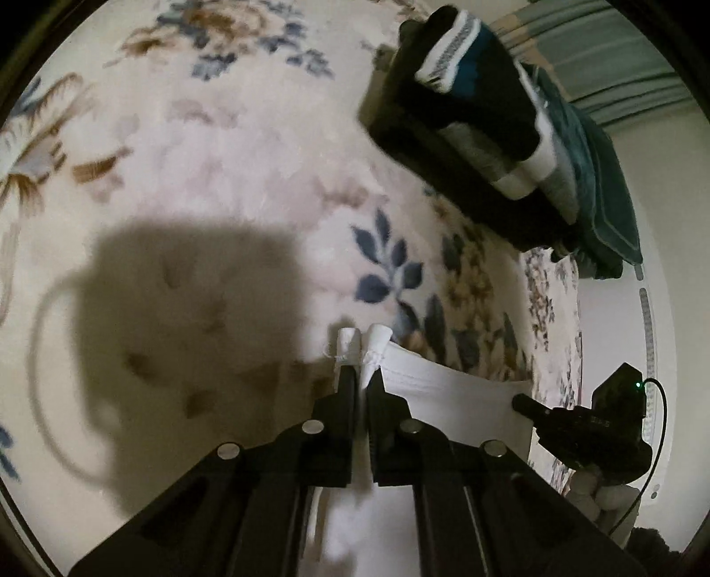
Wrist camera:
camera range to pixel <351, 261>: 17 cm
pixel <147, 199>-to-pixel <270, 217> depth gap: 4 cm
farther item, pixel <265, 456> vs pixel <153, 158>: pixel <153, 158>
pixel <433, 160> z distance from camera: 21 cm
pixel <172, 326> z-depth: 10 cm
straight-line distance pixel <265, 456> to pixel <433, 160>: 24 cm
